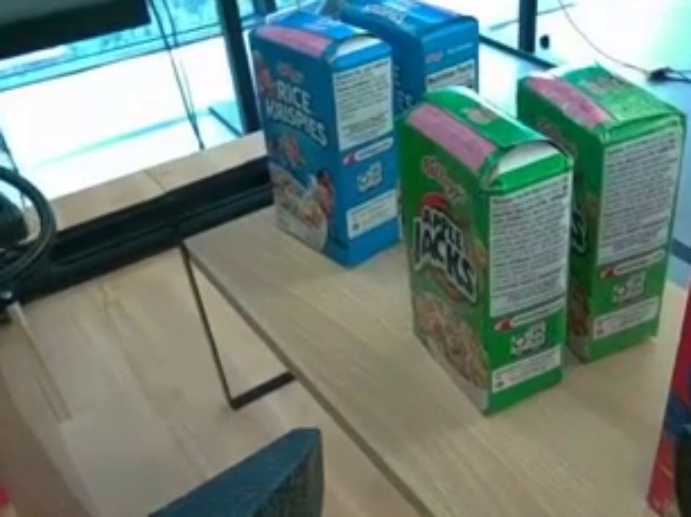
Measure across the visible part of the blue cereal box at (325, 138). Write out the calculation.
Actual size ≈ 13.1 cm
Edges: (319, 17), (332, 258)
Size in the image = √((332 − 319)² + (258 − 17)²) = 241 px
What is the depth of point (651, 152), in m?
0.295
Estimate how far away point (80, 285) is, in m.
0.680
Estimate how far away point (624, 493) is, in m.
0.301
